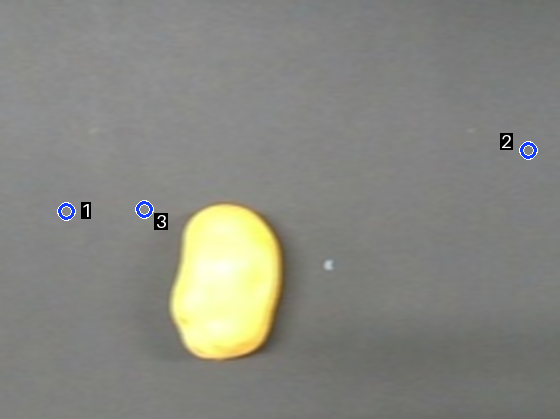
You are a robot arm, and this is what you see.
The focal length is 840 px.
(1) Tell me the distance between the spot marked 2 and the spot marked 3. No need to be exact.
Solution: Roughly 245mm
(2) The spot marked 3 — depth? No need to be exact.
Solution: Roughly 537mm
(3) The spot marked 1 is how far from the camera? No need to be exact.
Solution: Roughly 537mm
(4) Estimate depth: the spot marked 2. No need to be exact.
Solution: Roughly 534mm
